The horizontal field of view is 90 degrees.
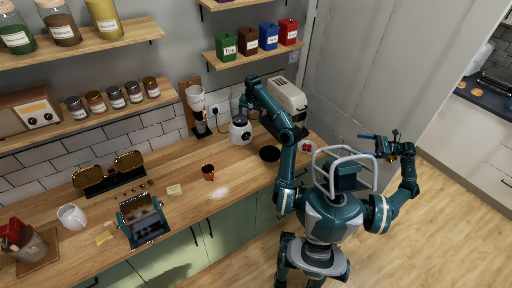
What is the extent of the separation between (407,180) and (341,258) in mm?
521

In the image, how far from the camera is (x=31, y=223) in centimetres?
135.4

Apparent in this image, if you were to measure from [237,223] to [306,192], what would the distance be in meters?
0.758

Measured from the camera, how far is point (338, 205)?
3.634 feet

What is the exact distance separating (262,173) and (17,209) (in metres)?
1.375

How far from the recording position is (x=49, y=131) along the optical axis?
3.656 ft

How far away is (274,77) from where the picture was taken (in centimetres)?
178.2

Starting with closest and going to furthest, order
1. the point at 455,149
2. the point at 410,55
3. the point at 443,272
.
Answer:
the point at 410,55 → the point at 443,272 → the point at 455,149

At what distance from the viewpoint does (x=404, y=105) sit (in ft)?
4.805

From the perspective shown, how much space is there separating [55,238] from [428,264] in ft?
8.689

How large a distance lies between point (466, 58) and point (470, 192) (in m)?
2.216

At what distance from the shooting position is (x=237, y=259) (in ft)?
7.018

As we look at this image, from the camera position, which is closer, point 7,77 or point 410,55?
point 7,77

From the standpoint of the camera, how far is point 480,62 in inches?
96.88

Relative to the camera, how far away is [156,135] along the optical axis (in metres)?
1.673

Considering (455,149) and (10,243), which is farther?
(455,149)

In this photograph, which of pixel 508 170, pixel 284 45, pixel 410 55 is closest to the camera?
pixel 410 55

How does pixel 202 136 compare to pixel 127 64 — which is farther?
pixel 202 136

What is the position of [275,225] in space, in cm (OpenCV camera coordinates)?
(16.6, 69.4, 219.3)

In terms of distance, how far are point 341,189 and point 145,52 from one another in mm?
1156

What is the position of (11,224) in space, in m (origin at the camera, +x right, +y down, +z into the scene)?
(-1.079, 0.355, 1.136)

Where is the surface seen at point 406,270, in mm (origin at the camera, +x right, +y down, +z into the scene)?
(1237, 1040, 2115)

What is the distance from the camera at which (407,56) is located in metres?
1.350
